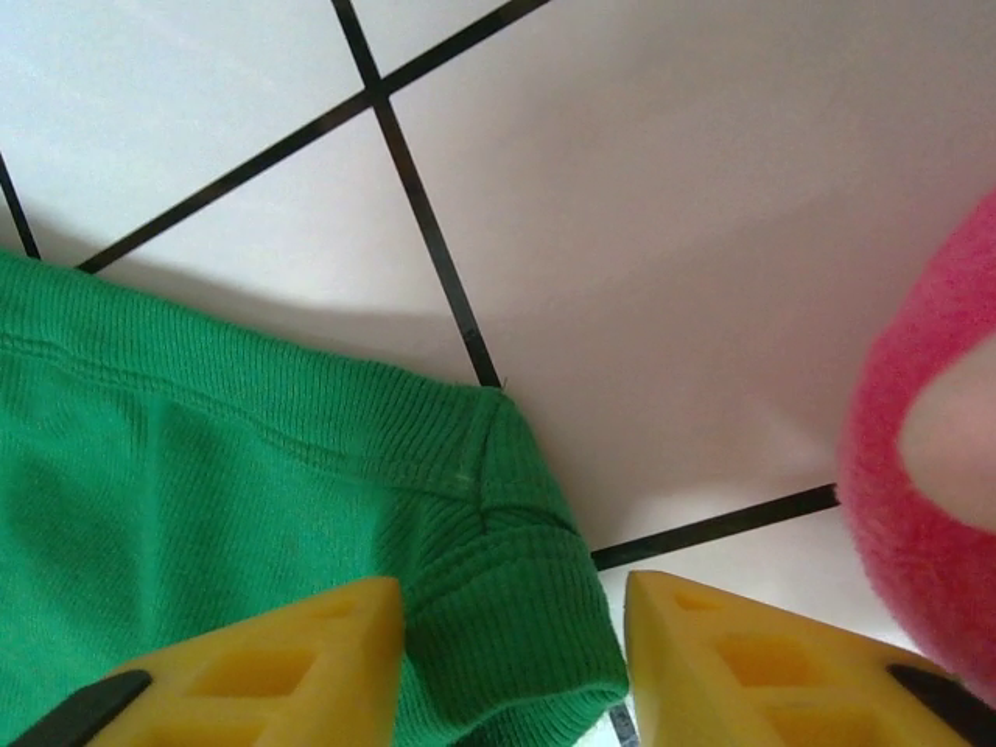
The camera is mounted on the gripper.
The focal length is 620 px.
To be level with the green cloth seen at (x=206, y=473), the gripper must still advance 4 cm.
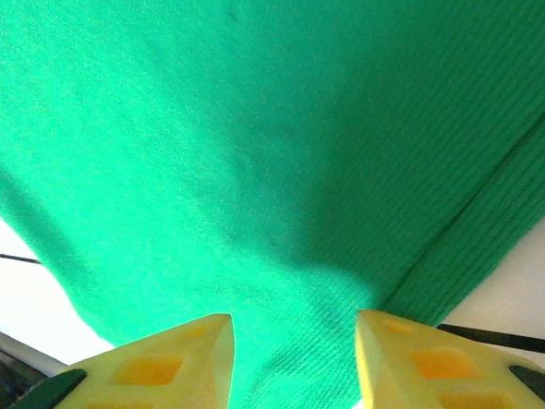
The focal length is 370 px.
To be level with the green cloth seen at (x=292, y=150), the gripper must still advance 2 cm.
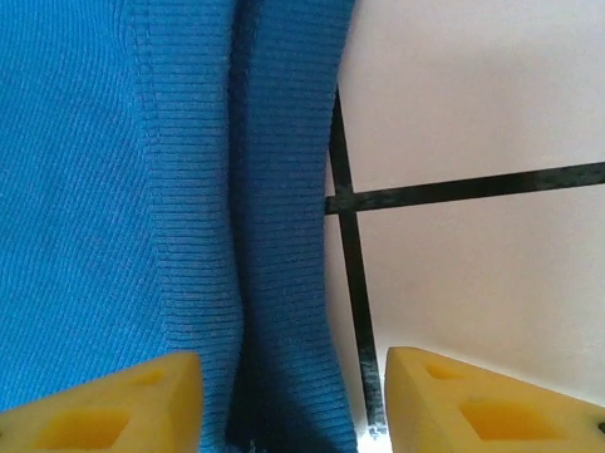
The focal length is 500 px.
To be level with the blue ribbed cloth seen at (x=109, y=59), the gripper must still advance 5 cm.
